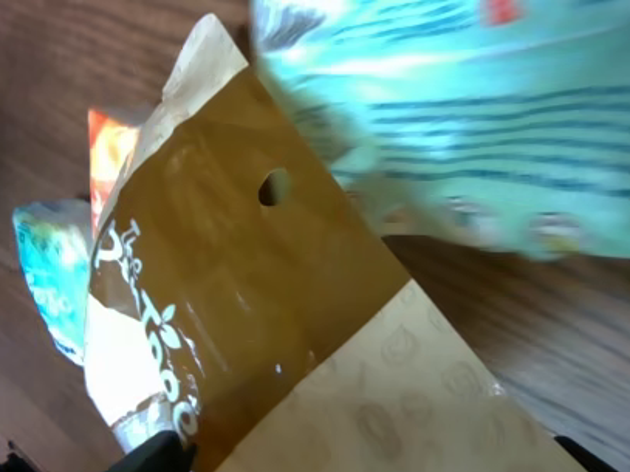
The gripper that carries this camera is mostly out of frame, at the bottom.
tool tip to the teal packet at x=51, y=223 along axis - 11.1cm
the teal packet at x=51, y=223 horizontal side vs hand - Left
